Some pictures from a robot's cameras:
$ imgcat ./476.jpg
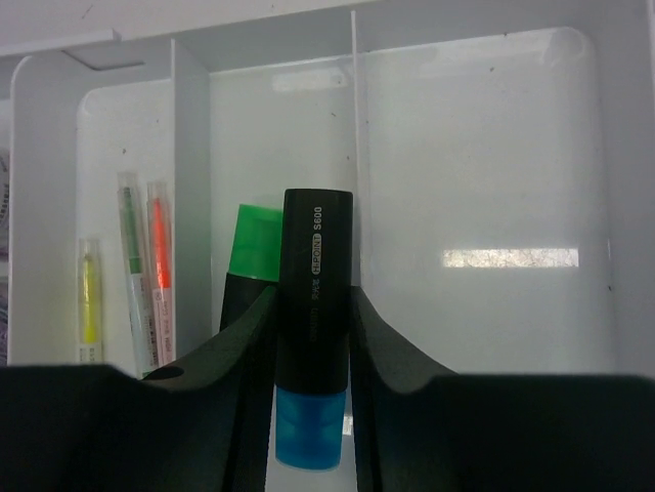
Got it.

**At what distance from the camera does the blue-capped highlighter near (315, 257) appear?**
0.138 meters.

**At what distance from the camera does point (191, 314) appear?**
0.183 meters.

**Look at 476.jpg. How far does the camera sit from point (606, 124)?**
0.164 meters.

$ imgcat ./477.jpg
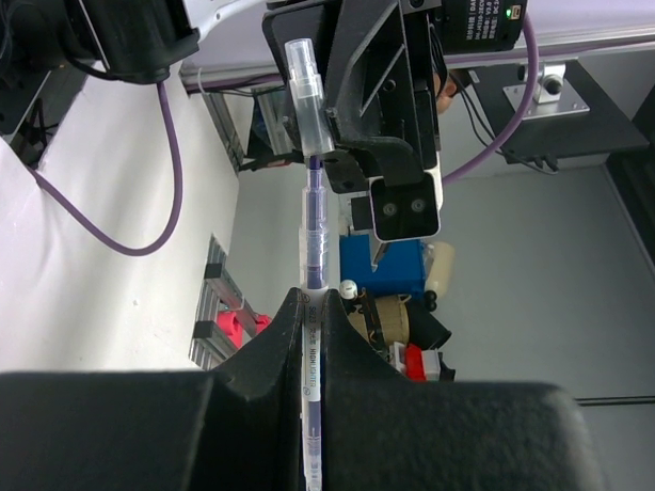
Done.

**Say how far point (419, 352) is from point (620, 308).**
1.544 meters.

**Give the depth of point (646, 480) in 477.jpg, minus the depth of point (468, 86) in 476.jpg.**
2.159 meters.

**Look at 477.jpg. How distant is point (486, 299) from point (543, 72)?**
2.403 meters.

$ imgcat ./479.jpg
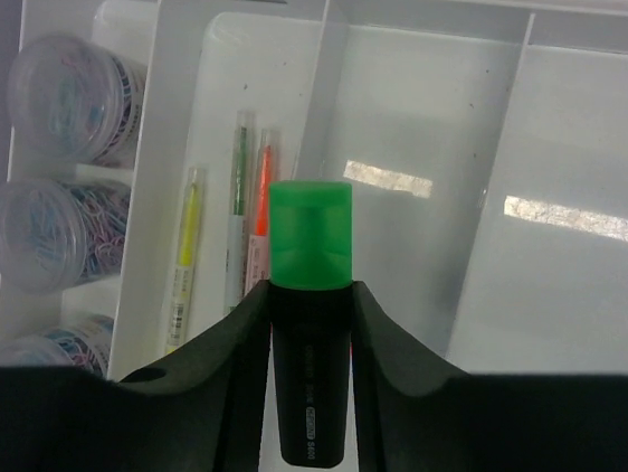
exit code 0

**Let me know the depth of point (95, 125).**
0.213 meters.

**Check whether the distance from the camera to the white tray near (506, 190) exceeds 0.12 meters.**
Yep.

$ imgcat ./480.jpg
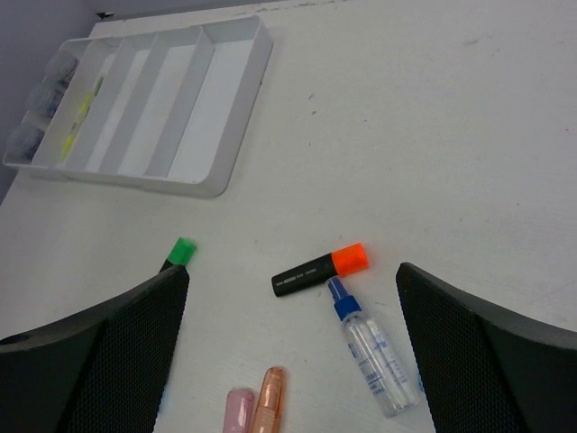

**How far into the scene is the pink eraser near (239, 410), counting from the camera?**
0.350 meters.

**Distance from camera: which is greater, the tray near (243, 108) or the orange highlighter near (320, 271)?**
The tray.

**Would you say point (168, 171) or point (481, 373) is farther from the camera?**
Point (168, 171).

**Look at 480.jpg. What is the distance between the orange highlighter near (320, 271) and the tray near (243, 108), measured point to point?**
0.253 meters.

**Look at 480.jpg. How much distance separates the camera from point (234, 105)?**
0.463 meters.

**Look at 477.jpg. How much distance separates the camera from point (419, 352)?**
2.477 meters.

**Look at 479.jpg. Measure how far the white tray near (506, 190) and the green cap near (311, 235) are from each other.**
0.107 meters.

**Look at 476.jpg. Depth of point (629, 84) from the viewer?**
0.155 meters.

